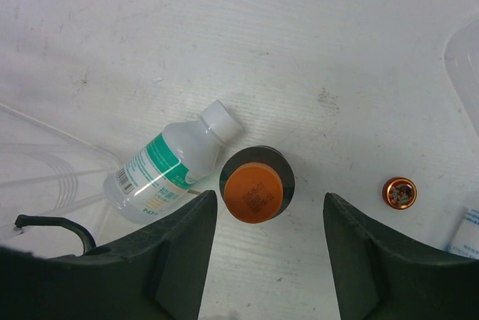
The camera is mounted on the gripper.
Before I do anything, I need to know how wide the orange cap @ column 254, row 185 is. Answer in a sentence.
Width-wise, the orange cap @ column 254, row 185 comes in at 28 mm.
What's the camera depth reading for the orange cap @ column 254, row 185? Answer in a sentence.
Looking through the camera, the orange cap @ column 254, row 185 is about 139 mm away.
